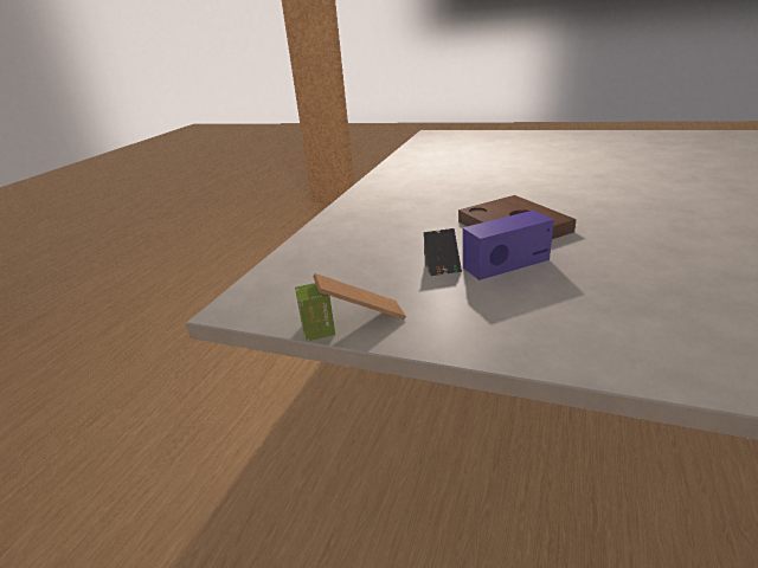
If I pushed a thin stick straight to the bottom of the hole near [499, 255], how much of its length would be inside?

2.3 cm

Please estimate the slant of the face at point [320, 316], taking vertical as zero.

0°

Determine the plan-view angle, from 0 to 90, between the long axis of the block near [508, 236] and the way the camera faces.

70°

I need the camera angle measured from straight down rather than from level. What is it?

61°

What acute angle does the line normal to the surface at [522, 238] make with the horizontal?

0°

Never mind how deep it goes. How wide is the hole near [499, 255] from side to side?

3.6 cm

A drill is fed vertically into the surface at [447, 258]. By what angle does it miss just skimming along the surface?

37°

